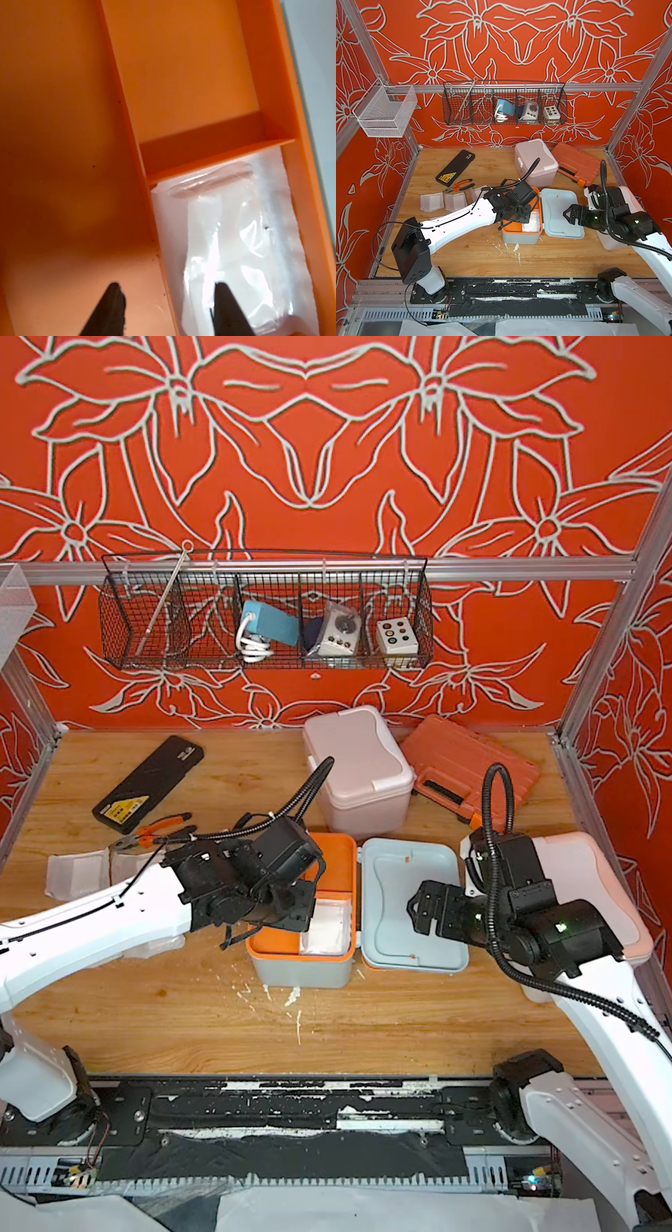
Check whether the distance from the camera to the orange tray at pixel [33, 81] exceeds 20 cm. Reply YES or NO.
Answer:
NO
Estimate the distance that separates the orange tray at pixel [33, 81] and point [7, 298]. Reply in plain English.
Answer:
I'd say 9.3 cm.
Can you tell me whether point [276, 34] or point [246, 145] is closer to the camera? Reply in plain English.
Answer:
Looks like point [276, 34].
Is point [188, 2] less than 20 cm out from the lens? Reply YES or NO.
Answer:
YES
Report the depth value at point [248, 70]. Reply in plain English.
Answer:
It's about 14.1 cm away.
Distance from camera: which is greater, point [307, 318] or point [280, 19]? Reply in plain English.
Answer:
Point [307, 318] is farther.
